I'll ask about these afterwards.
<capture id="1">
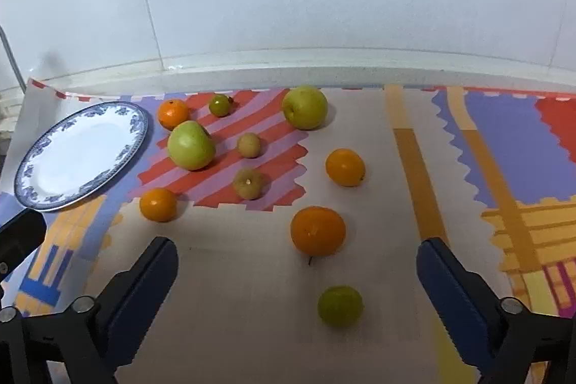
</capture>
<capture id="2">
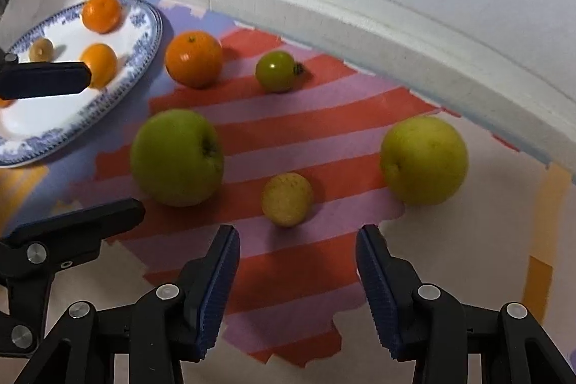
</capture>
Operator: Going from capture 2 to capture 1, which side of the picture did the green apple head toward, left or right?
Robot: right
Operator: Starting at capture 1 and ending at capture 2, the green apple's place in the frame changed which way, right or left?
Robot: left
